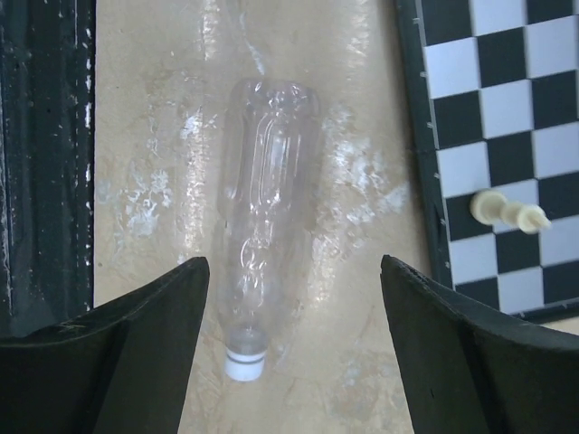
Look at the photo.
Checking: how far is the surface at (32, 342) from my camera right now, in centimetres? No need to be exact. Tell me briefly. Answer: It's roughly 6 cm from the lens.
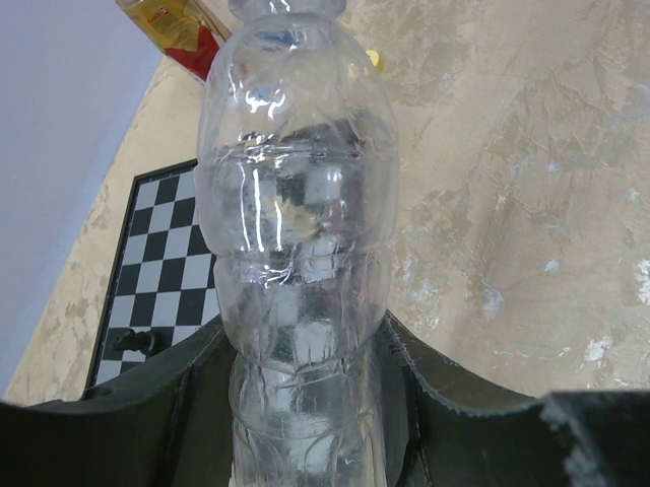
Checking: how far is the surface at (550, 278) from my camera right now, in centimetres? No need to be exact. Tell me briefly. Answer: It's roughly 27 cm from the lens.
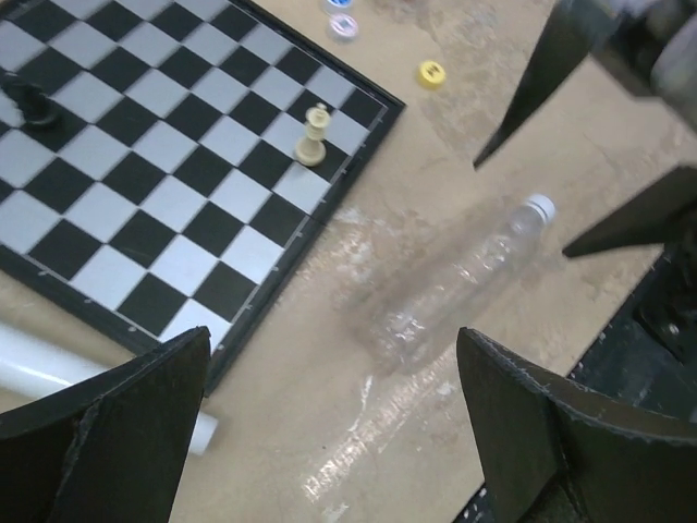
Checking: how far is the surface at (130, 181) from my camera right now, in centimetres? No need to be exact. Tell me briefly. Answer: It's roughly 32 cm from the lens.
